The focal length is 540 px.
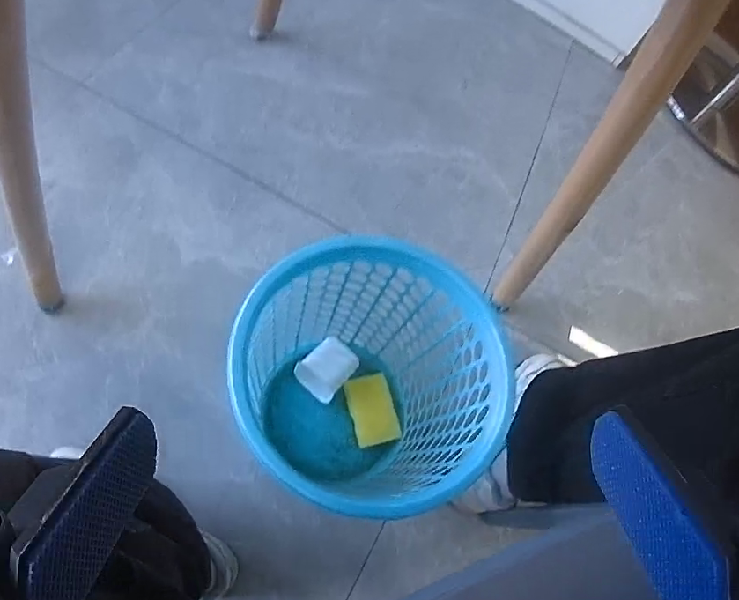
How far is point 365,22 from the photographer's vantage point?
3.387ft

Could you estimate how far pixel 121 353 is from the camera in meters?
0.67

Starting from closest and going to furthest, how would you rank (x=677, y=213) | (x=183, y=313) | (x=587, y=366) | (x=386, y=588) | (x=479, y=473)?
(x=479, y=473), (x=587, y=366), (x=386, y=588), (x=183, y=313), (x=677, y=213)

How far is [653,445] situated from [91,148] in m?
0.88

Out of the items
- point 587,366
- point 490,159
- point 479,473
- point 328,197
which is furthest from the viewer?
point 490,159

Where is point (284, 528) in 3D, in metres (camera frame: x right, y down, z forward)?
(-0.106, 0.290, 0.638)

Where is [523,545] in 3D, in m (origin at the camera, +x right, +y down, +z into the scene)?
(0.085, 0.138, 0.272)

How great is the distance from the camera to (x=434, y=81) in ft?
3.31

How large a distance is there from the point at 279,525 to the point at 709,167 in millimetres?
1298

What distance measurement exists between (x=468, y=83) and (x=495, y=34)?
22.0 cm

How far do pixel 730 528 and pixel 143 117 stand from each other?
0.92 m

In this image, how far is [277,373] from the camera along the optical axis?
70.9 cm

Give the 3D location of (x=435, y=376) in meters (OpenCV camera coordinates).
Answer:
(0.078, 0.091, 0.638)

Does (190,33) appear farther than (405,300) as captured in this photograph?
Yes

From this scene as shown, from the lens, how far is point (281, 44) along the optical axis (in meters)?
0.95

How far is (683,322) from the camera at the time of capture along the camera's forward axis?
94.7 cm

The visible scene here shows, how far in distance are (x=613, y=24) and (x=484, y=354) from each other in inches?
41.55

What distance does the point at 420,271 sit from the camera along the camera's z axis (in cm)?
55.0

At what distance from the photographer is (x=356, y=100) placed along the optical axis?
3.066 ft

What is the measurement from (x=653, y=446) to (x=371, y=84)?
3.192ft

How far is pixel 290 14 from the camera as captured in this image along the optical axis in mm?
987

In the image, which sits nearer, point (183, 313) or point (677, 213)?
point (183, 313)

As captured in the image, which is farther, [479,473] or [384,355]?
[384,355]
